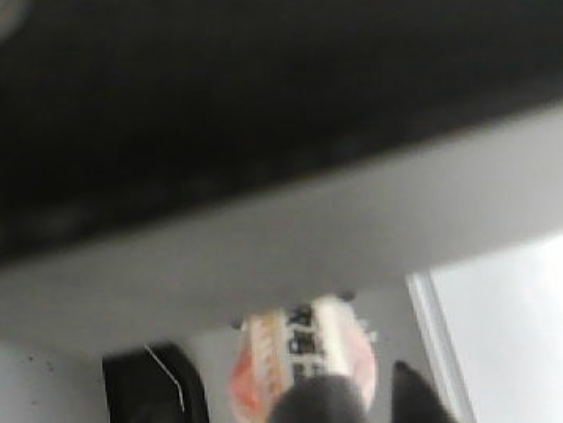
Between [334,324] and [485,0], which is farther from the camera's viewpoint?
[334,324]

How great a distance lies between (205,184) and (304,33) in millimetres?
13

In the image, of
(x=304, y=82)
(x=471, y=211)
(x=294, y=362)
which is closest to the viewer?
(x=304, y=82)

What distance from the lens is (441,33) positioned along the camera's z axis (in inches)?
1.94

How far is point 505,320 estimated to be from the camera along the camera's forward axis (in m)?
0.33

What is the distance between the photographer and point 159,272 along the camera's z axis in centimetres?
7.4

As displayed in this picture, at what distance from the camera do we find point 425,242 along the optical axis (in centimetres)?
7.4

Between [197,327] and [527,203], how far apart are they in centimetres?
7.1

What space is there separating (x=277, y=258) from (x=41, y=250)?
0.072 ft

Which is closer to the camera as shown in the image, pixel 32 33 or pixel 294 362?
pixel 32 33

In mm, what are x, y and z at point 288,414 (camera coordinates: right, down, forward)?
(1, 34, 128)

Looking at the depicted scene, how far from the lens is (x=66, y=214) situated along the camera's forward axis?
0.06 meters

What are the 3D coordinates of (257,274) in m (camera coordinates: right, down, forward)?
(-0.002, 0.006, 0.078)

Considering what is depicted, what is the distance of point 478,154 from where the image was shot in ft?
0.19

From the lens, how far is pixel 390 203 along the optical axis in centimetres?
6.2

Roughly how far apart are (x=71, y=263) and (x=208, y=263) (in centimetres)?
1.3

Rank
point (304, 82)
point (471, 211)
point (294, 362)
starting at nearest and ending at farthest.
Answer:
point (304, 82)
point (471, 211)
point (294, 362)

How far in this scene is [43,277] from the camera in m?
0.07

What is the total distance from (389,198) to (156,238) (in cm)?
1.9

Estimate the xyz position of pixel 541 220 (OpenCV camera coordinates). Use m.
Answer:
(0.026, 0.001, 0.077)

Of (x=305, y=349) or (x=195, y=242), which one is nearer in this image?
(x=195, y=242)

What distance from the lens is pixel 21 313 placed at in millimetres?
83
